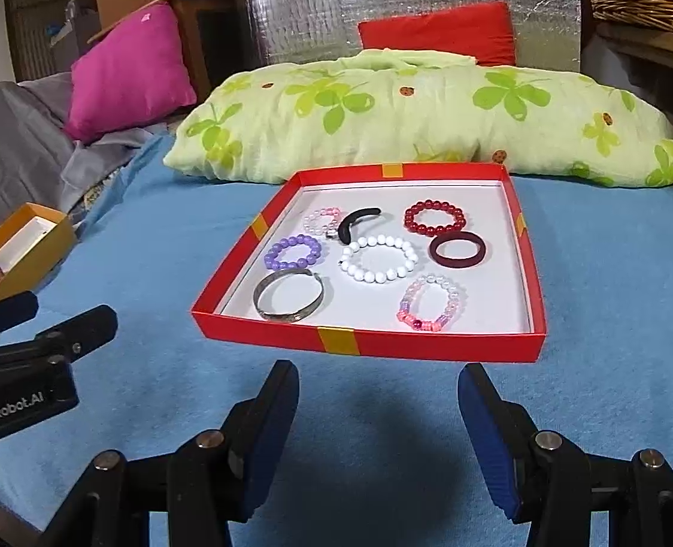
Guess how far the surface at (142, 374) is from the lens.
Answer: 28.1 cm.
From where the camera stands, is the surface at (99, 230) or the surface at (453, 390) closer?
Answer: The surface at (453, 390), it seems.
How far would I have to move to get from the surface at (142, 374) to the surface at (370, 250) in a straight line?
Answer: Best guess: 23.9 cm.
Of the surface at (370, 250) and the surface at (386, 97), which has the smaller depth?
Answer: The surface at (370, 250) is nearer.
